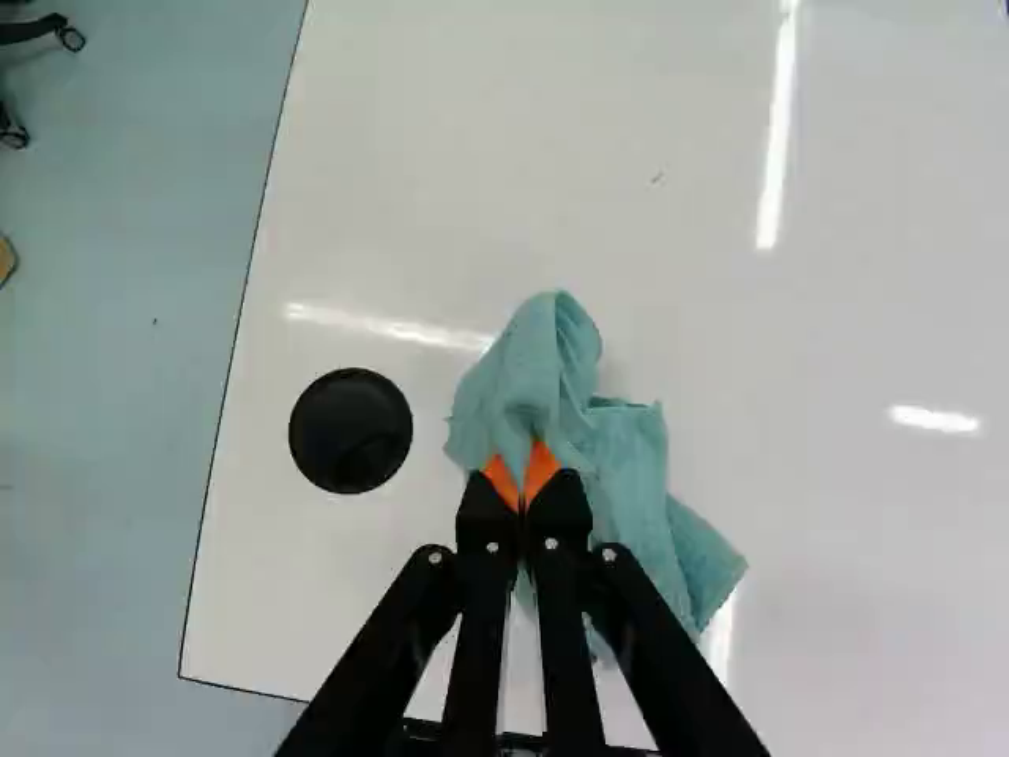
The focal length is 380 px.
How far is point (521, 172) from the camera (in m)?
0.28
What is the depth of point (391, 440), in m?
0.26
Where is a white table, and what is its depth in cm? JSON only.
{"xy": [473, 158], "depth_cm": 28.0}
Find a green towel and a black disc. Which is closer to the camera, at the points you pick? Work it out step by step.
Green towel: pixel (631, 458), depth: about 22.0 cm
Black disc: pixel (350, 431), depth: about 25.8 cm
Compare the depths: 22.0 < 25.8
Closer: green towel
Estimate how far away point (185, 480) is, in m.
1.04
